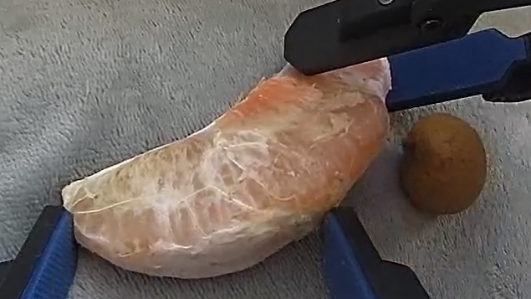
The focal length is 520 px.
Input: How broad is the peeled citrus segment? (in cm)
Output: ~3.4cm.
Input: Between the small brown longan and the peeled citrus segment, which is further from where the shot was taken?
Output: The small brown longan.
